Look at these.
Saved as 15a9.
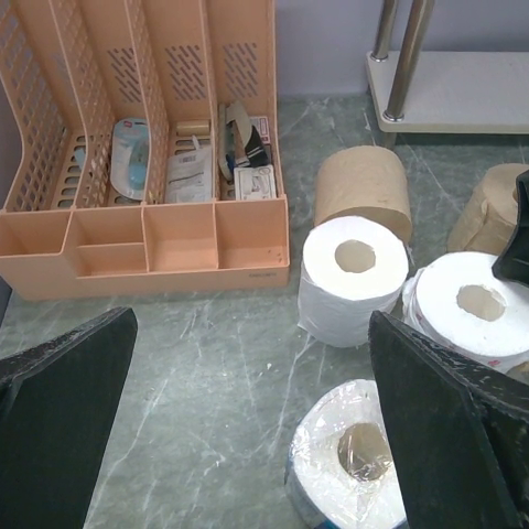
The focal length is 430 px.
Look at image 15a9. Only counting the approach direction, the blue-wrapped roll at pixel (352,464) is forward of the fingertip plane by 1.1 centimetres.
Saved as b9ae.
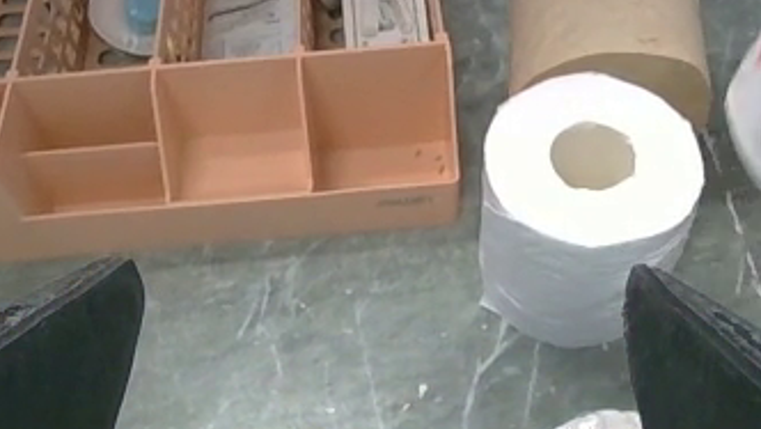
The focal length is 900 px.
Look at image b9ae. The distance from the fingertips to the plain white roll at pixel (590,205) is 27.8 centimetres.
